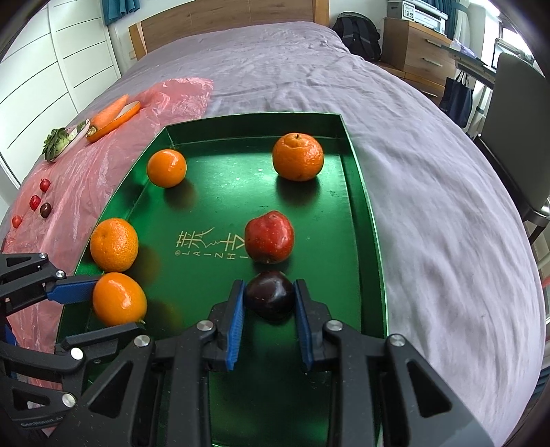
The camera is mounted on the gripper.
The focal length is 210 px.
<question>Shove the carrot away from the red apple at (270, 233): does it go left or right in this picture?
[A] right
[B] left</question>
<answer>B</answer>
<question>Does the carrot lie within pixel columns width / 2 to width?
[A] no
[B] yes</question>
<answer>A</answer>
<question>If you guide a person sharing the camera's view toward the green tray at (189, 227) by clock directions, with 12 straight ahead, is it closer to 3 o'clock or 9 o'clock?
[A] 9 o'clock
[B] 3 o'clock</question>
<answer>A</answer>
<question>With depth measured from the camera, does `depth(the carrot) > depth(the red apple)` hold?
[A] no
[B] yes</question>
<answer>B</answer>
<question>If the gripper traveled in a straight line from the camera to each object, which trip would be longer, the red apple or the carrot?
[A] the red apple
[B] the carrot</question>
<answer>B</answer>
